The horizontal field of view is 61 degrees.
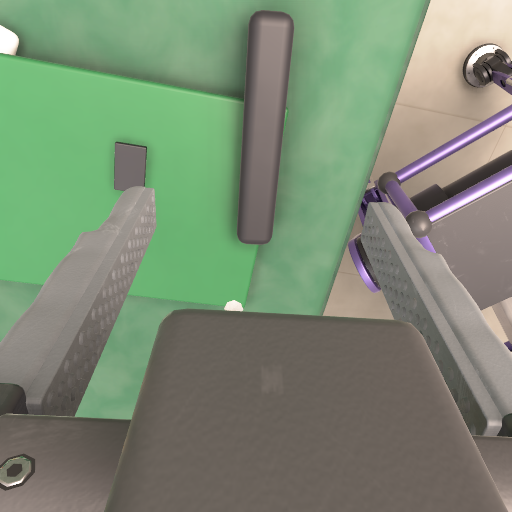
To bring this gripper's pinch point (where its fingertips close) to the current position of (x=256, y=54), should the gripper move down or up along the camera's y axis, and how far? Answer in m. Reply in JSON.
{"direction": "up", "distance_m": 0.107}

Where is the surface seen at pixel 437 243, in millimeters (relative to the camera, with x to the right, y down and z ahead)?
(230, -16, 545)

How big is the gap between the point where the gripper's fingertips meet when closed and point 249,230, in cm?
15.8

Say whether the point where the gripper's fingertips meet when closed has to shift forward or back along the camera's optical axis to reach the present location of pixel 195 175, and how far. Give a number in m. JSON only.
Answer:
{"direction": "forward", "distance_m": 0.153}

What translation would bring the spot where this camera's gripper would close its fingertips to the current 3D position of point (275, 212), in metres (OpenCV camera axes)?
(0.014, -0.019, 0.181)

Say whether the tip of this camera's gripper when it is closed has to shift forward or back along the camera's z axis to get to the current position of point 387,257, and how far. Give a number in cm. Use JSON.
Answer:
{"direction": "back", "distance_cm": 3.0}

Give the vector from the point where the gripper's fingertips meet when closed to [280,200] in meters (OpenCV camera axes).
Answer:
(0.018, -0.028, 0.176)

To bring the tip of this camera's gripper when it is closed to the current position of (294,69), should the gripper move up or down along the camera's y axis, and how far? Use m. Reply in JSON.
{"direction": "up", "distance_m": 0.111}

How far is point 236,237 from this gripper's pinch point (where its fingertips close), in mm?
184

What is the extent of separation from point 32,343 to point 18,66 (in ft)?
0.85

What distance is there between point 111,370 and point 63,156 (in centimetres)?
23.1

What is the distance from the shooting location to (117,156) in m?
0.31

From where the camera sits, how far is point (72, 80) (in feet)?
0.93

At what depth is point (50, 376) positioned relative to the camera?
8.2cm

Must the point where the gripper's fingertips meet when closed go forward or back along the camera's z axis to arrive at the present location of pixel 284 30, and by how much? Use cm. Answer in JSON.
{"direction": "forward", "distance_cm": 8.9}

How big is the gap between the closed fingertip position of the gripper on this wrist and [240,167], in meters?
0.15

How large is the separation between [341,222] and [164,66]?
17.8cm

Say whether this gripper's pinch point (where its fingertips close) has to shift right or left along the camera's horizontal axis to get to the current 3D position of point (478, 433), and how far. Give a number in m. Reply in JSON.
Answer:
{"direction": "right", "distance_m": 0.041}

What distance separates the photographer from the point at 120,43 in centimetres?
28.6

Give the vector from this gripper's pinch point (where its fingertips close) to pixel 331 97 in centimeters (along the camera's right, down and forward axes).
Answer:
(5.1, -9.5, 13.5)
